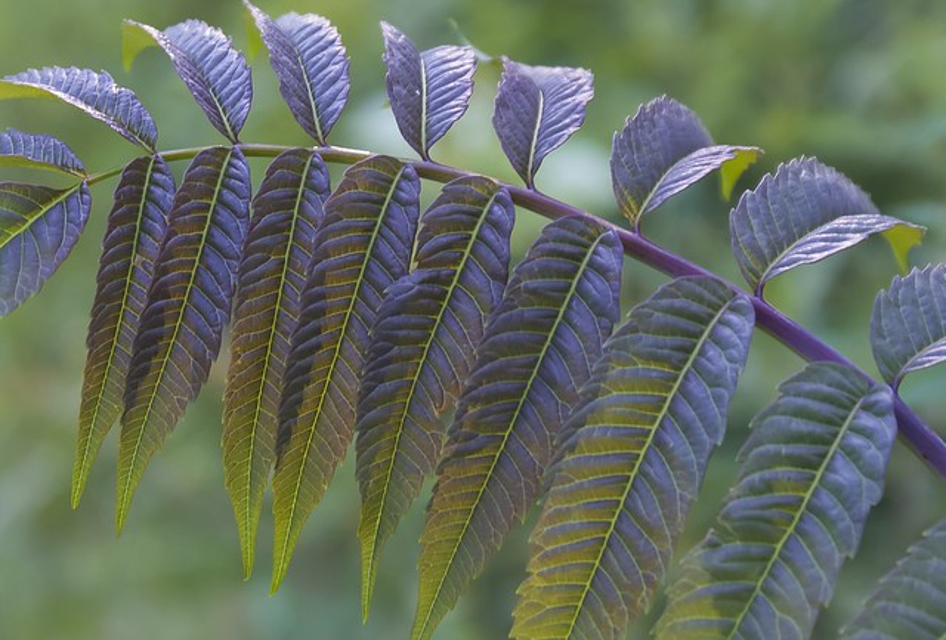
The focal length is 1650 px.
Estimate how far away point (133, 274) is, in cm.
34.6
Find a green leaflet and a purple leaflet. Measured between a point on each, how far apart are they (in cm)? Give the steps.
Green leaflet: at (337, 333), depth ≈ 33.3 cm
Purple leaflet: at (120, 300), depth ≈ 34.5 cm
Difference in the image plane ≈ 4.7 cm
Depth difference = 34.5 - 33.3 = 1.2 cm
Total distance = √(difference in the image plane² + depth difference²) = √(4.7² + 1.2²) = 4.9 cm
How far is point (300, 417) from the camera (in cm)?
33.2
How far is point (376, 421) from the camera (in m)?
0.329
